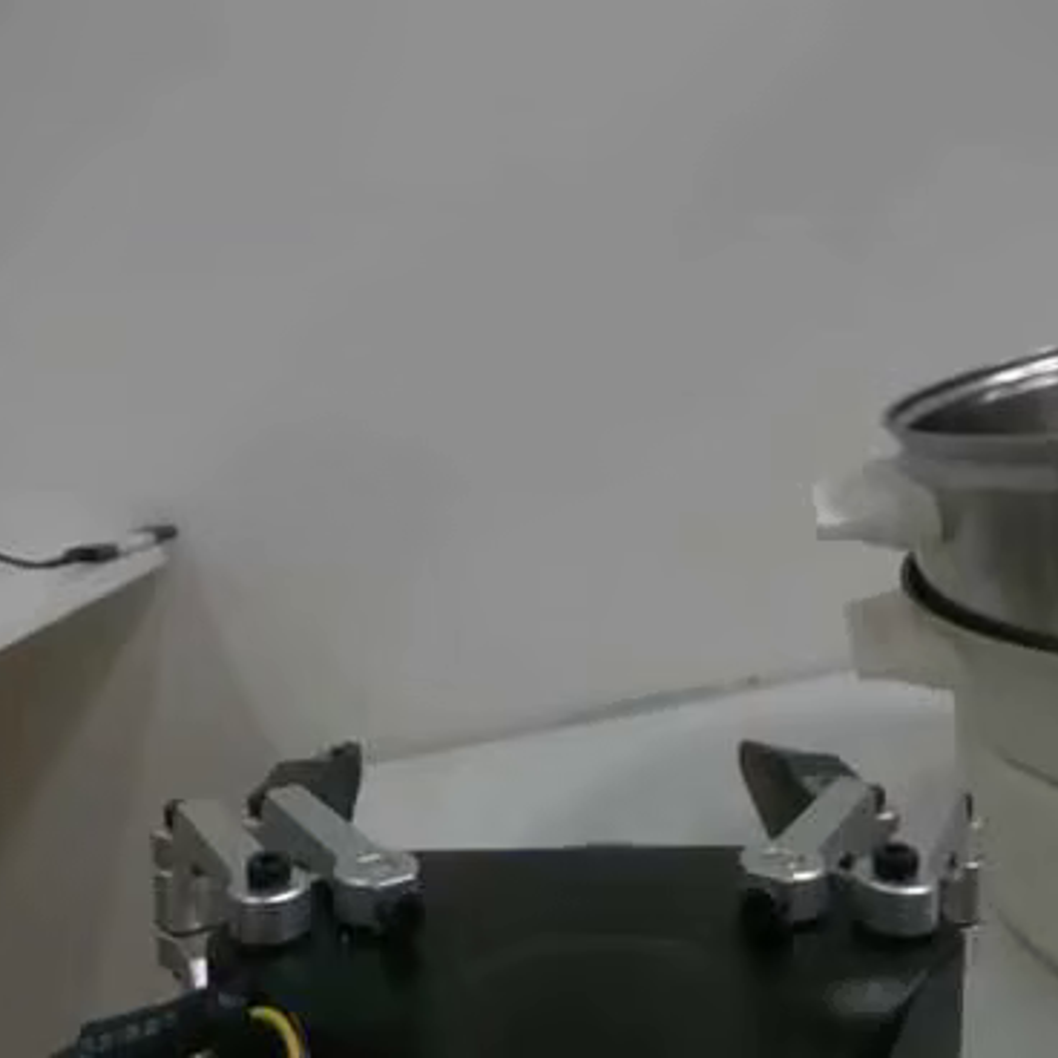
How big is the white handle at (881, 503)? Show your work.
Physical size: about 4.7 cm
Endpoints: (815, 503), (935, 503)
Apparent size = 935 - 815 = 120 px
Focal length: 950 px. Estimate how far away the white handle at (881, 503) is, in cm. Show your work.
Depth = focal length * physical size / apparent size = 950 * 4.7 / 120 = 37.2 cm
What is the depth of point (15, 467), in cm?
73.7
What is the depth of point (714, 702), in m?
0.70
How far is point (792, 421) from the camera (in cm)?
67.6
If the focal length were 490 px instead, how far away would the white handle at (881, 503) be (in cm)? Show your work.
Depth = focal length * physical size / apparent size = 490 * 4.7 / 120 = 19.2 cm
